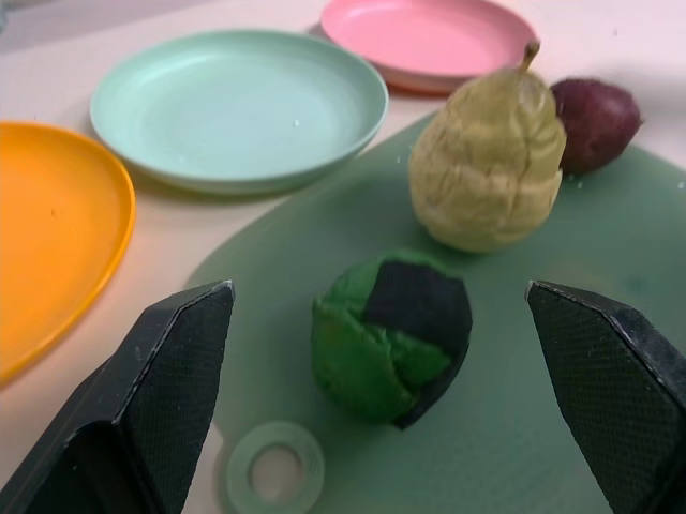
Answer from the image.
(1) Estimate how far from the lens pixel 181,140 is.
a. 496 millimeters b. 278 millimeters
Solution: b
(2) the camera and pixel 153,343 more than 40 millimeters apart?
a. No b. Yes
Solution: b
(3) Could you figure out which of pixel 87,282 and pixel 35,135 is farther away?
a. pixel 87,282 b. pixel 35,135
Solution: b
(4) Checking: how far is pixel 300,465 from pixel 572,333?
a. 107 millimeters b. 49 millimeters c. 72 millimeters d. 158 millimeters
Solution: a
(5) Work out how far pixel 572,333 is from the camera's viewpoint.
a. 83 millimeters b. 55 millimeters
Solution: a
